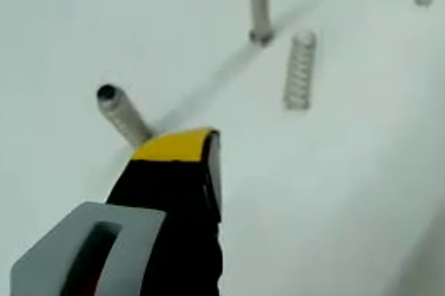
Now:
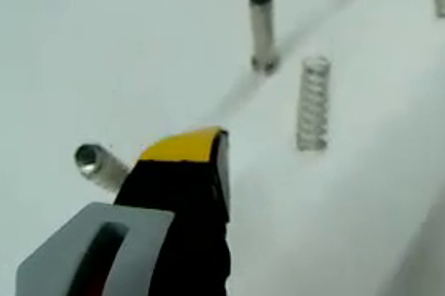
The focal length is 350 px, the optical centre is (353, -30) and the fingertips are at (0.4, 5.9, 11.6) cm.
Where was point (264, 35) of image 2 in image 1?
[260, 9]
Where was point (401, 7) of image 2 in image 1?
out of view
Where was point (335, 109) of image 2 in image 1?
[320, 77]
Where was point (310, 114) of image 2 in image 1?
[298, 80]
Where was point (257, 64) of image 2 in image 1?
[254, 37]
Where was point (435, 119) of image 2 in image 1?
[409, 92]
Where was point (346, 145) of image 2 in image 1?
[328, 108]
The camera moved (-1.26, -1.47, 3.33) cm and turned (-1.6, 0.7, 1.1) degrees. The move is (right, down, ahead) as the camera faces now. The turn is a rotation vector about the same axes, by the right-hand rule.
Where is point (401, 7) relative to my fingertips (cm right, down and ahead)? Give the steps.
In image 1: out of view, so can't triangulate
Depth ≈ 24.7 cm
Right of the camera = (x - centre x) * depth / focal length = (401 - 353) * 24.7 / 350 = 3.4 cm
Down from the camera = (y - centre y) * depth / focal length = (7 - (-30)) * 24.7 / 350 = 2.6 cm
Offset = (right, down, depth) - fingertips = (3.4, 2.6, 24.7) - (0.4, 5.9, 11.6) = (3.0, -3.3, 13.1) cm
Between the fingers? no
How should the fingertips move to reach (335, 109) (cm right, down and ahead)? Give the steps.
In image 1: (320, 77)
Lens distortion: too large to triangulate
Depth ≈ 18.3 cm
Right of the camera ≈ -1.0 cm
Down from the camera ≈ 7.7 cm
Offset = (right, down, depth) - fingertips = (-1.0, 7.7, 18.3) - (0.4, 5.9, 11.6) = (-1.4, 1.8, 6.7) cm
Between the fingers? no
